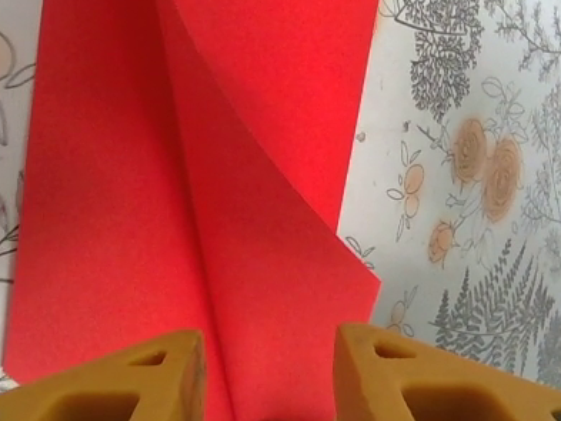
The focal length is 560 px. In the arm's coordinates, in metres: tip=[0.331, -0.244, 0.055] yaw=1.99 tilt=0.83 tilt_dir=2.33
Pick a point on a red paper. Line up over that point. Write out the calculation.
Red paper: pixel (204, 37)
Spot straight below the gripper: (129, 280)
Offset right in the image ≈ 0.023 m
Offset up in the image ≈ 0.052 m
Image right, in the arm's axes = (cos(yaw), sin(yaw)) = (cos(1.99), sin(1.99)) = (-0.407, 0.913)
Image up, in the arm's axes = (-sin(yaw), cos(yaw)) = (-0.913, -0.407)
Move = offset right · image right + offset up · image up = 0.023 · (-0.407, 0.913) + 0.052 · (-0.913, -0.407) = (-0.057, 0.000) m
Target = tip + move = (0.331, -0.244) + (-0.057, 0.000) = (0.274, -0.244) m
Length of the move = √((-0.057)² + 0.000²) = 0.057 m
Lined up already (within 0.02 m)? 0.057 ≥ 0.02, so no
